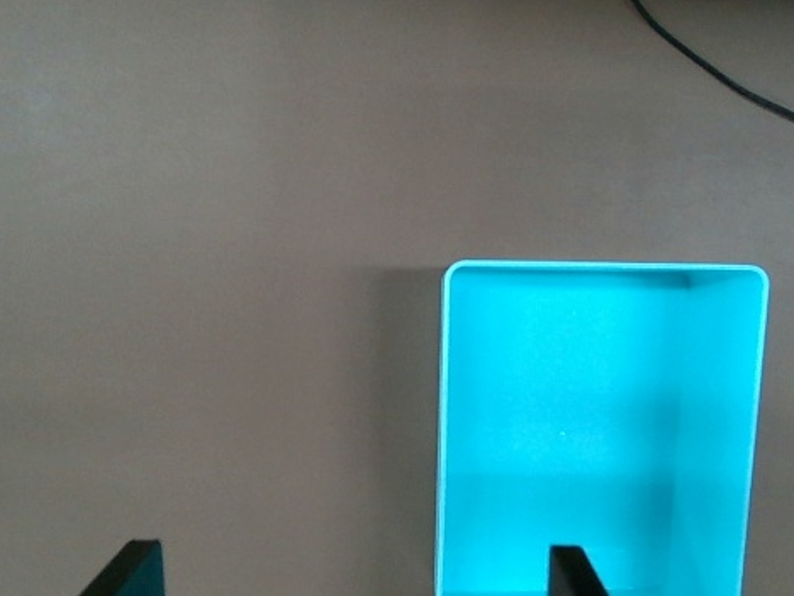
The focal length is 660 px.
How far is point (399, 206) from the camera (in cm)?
55.1
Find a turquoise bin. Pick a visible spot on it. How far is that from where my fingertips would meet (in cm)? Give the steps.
Where the fingertips would meet: at (361, 559), depth ≈ 16.4 cm
Turquoise bin: at (601, 384), depth ≈ 57.7 cm
Forward = object depth − fingertip depth = 57.7 − 16.4 = 41.3 cm
Right of the fingertips ≈ 18.4 cm
Down from the fingertips ≈ -0.3 cm
Total distance = √(forward² + right² + down²) = √(41.3² + 18.4² + (-0.3)²) = 45.2 cm
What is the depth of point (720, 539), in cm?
52.2
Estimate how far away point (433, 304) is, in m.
0.56
